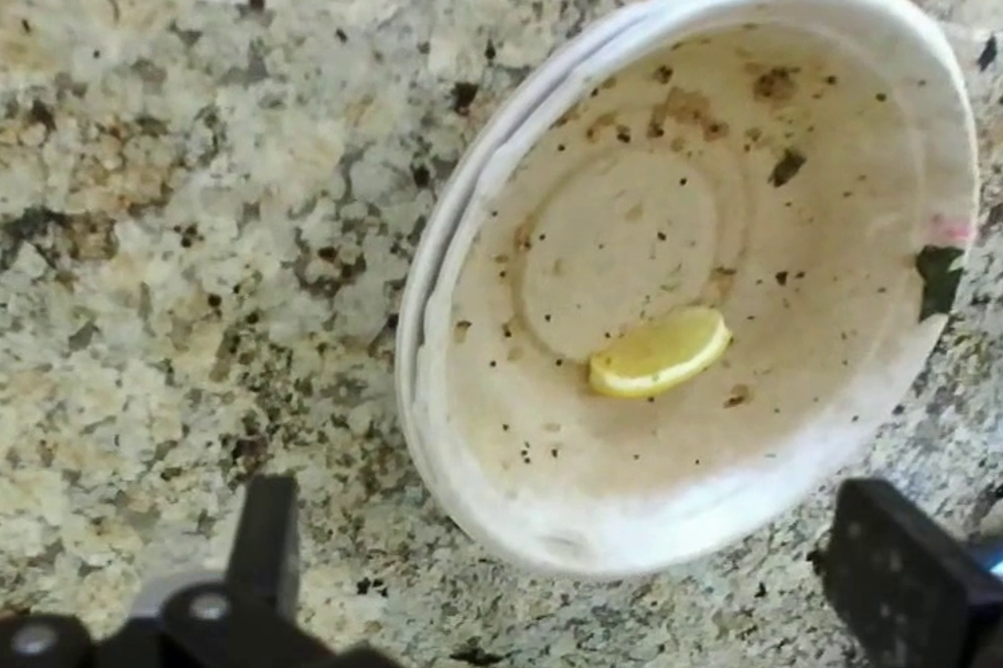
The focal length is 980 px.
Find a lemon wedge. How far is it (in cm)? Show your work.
Location: (659, 351)
Opposite edges: (590, 386), (726, 326)
Size in pixels = sqrt((726 - 590)^2 + (386 - 326)^2) = 149 px
Real size ≈ 5.7 cm
Distance from the camera = focal length * real size / size in pixels = 980 * 5.7 / 149 = 37.5 cm
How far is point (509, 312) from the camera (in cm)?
36.0
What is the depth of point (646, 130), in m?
0.341
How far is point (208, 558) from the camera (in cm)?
38.1
